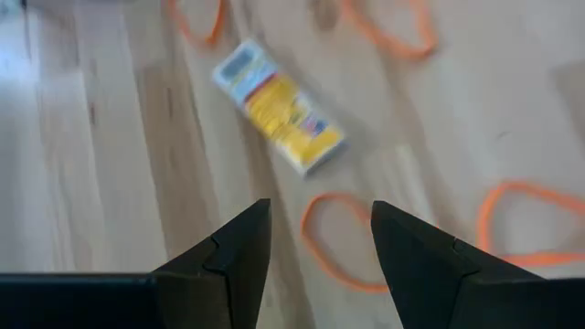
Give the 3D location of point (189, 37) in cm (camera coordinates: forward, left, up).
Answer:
(22.7, 8.1, 10.1)

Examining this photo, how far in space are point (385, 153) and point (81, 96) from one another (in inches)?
9.36

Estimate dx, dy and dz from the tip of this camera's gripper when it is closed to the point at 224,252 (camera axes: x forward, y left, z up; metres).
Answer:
(-0.041, 0.026, -0.001)

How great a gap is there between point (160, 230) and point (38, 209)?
0.342 feet

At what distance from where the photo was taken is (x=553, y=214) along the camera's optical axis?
0.552ft

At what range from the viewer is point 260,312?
18.7cm

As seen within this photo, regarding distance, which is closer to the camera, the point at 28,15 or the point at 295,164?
the point at 295,164

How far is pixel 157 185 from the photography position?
212mm

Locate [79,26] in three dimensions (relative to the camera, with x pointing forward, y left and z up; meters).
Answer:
(0.247, 0.181, 0.119)

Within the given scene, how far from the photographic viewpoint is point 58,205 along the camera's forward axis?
0.730 feet

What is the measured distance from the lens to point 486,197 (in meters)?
0.176

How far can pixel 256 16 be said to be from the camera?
221mm

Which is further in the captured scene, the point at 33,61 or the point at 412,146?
the point at 33,61

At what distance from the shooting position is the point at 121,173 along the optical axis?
218 mm

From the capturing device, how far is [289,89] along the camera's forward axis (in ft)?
0.632

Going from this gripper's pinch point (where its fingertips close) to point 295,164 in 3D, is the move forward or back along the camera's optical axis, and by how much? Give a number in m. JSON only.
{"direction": "forward", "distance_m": 0.076}

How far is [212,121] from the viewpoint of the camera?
0.698 feet

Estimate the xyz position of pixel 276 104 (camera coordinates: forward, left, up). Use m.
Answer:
(0.192, 0.011, 0.041)

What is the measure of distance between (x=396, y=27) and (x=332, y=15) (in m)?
0.045

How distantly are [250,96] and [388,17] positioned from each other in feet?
0.362

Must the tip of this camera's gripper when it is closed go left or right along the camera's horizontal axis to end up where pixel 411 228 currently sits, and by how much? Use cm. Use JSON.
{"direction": "right", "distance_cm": 2.2}

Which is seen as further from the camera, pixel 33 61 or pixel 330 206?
pixel 33 61

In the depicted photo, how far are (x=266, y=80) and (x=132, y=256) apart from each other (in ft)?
0.503

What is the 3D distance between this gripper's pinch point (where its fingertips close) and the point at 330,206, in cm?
8.2

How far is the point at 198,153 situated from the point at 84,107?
10.8 centimetres
